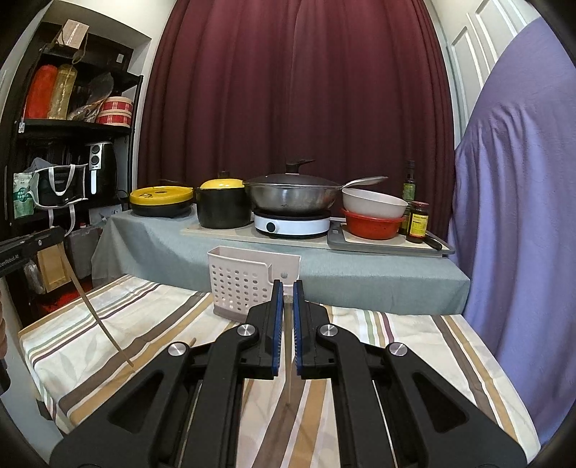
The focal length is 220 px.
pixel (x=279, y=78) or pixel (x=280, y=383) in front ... pixel (x=280, y=383)
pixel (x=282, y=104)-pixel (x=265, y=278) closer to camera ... pixel (x=265, y=278)
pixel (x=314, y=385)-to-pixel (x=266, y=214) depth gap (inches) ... 15
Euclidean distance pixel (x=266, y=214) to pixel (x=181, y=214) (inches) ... 17
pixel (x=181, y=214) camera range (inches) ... 34
